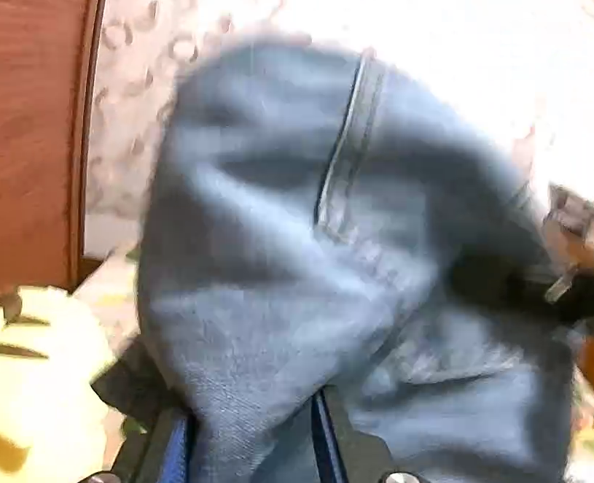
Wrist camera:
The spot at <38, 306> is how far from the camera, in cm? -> 59.0 centimeters
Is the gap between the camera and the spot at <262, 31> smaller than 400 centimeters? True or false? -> True
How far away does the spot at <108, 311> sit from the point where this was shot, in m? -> 0.902 meters
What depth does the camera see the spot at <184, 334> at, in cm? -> 11.3 centimeters
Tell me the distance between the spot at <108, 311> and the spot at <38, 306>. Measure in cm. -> 31.8 centimeters
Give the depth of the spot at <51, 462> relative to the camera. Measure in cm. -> 38.8 centimeters
